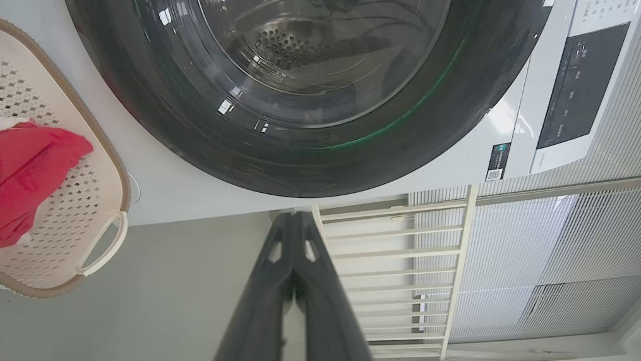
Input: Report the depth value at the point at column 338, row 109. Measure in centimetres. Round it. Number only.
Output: 43
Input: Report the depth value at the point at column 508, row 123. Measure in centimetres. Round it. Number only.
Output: 45
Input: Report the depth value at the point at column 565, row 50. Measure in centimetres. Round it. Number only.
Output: 39
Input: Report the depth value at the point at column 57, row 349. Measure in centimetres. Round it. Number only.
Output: 45
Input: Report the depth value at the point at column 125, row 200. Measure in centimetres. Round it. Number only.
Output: 47
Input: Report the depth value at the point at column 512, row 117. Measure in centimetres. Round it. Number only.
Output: 44
